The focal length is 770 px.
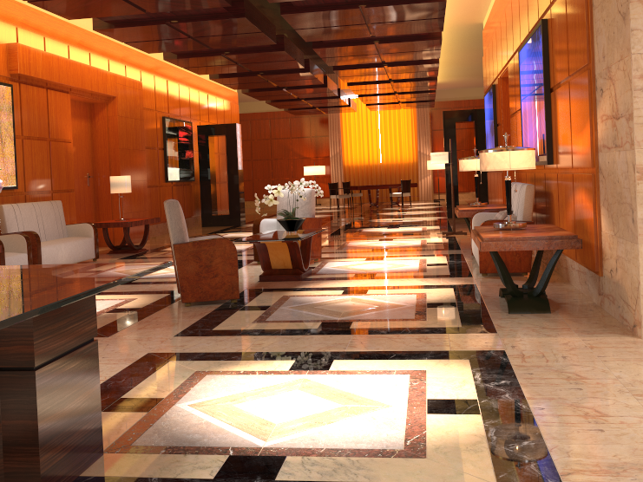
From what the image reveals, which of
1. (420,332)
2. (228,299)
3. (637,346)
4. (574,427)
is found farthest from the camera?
(228,299)

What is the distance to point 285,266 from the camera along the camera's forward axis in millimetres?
8455

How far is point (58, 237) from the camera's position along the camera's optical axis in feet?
36.0

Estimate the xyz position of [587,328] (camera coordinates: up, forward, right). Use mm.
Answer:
(-590, 5360, 1809)

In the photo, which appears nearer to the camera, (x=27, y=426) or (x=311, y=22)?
(x=27, y=426)

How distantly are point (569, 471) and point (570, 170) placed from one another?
177 inches

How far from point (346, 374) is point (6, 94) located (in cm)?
786

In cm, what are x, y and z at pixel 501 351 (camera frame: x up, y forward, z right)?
(-67, 478, 109)

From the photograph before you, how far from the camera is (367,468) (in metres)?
3.00

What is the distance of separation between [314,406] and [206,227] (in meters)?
15.0

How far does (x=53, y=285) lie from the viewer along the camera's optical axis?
2.95 meters

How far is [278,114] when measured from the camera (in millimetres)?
29949

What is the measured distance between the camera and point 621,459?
3005 millimetres

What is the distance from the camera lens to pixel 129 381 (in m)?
4.42

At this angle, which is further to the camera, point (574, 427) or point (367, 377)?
point (367, 377)

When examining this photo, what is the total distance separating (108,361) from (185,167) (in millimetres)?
13416

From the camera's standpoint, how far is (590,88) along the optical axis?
232 inches

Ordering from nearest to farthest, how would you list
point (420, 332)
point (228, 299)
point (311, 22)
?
point (420, 332) < point (228, 299) < point (311, 22)

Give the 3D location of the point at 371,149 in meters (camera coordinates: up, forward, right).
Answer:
(3.52, 29.45, 1.93)

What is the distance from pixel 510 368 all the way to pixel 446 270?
431cm

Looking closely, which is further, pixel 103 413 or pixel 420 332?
pixel 420 332

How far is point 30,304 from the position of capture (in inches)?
98.1

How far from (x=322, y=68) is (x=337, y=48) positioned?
28.5ft
